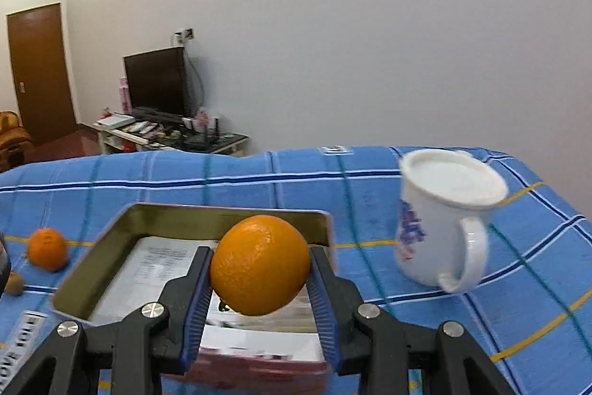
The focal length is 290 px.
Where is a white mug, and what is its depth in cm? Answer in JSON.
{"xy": [450, 192], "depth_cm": 18.4}
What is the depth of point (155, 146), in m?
1.610
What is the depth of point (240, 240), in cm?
10.5
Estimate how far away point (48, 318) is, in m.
0.192
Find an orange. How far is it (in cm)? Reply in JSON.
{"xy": [260, 260], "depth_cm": 9.9}
